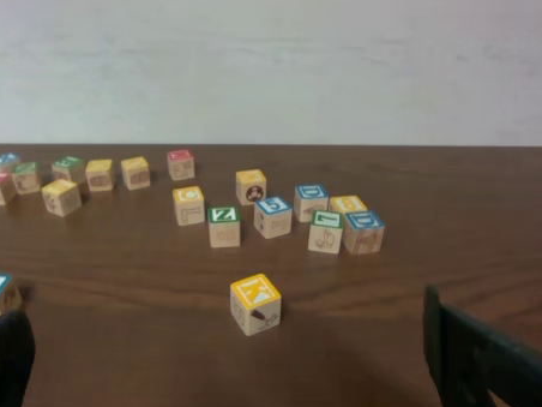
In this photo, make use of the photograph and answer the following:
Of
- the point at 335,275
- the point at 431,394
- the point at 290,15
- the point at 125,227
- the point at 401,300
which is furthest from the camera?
the point at 290,15

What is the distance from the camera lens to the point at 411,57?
568 mm

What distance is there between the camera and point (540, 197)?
20.03 inches

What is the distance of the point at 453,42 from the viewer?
0.561 meters

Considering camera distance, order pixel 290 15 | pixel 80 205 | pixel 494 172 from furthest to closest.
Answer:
pixel 494 172, pixel 290 15, pixel 80 205

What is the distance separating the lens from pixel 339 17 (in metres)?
0.535

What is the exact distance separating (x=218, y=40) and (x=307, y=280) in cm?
36.5

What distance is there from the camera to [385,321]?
32.3 cm

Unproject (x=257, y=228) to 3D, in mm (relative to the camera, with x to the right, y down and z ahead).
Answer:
(-16, 27, 422)

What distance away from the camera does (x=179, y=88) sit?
1.873 ft

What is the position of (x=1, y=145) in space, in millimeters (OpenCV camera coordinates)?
(-447, -96, 594)

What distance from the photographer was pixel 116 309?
0.315 m

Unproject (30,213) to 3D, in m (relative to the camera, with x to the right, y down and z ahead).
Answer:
(-0.286, 0.011, 0.431)

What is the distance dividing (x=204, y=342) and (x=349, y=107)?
0.429m

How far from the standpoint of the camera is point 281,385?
26.7 cm

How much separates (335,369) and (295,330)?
0.136 ft

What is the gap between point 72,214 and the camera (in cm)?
43.2

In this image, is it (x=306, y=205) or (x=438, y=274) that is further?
(x=306, y=205)

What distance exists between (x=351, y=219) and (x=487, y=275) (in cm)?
12.8

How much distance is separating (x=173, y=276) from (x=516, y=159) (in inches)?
20.63

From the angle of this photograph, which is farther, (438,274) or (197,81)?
(197,81)

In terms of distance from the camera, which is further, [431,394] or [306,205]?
[306,205]

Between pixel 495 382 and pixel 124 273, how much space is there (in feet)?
1.089
